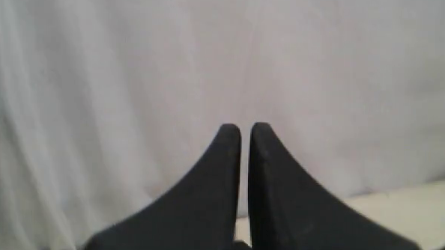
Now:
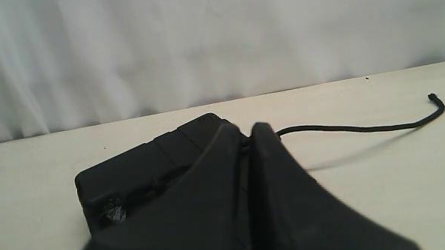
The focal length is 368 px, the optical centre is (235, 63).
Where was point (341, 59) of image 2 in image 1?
[360, 175]
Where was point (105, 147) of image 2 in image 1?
out of view
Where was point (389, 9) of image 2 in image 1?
[401, 128]
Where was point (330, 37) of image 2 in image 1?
[348, 155]
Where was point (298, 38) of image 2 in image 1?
[318, 155]
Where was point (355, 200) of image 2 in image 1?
out of view
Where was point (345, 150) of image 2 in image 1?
out of view
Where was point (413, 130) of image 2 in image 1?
out of view
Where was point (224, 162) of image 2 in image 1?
on the gripper
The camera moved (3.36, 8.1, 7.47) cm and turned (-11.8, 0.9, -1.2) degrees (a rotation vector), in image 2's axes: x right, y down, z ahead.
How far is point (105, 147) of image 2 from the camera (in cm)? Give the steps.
Same point in image 1: out of view, so can't triangulate
Depth by eye ~ 69.0 cm
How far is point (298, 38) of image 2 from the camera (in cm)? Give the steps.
Same point in image 1: (318, 155)
Lens distortion: small
Corrected for the turn = (318, 155) rotated by (11.8, -0.9, 1.2) degrees = (308, 79)
Shift in y = 79 - 38 = 41 px
Pixels from centre = 79 - 63 = 16 px
Depth = (focal length * move down - pixels from centre * move ahead) / shift = (368 * 8.1 - 16 * 7.47) / 41 = (2980.8 - 119.52) / 41 = 2861.28 / 41 = 69.8 cm
